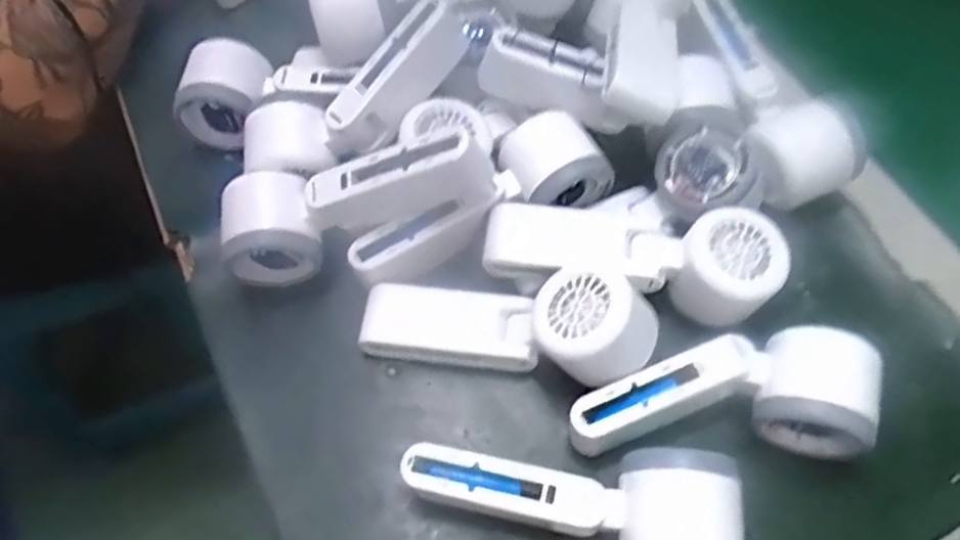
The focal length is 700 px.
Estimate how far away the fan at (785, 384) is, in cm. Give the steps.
Endpoints: (570, 407), (880, 414)
Actual size ~ 17.0 cm
Size in the image = sqrt((880 - 570)**2 + (414 - 407)**2) = 310 px
Distance = focal length * actual size / size in the image = 700 * 17.0 / 310 = 38.4 cm
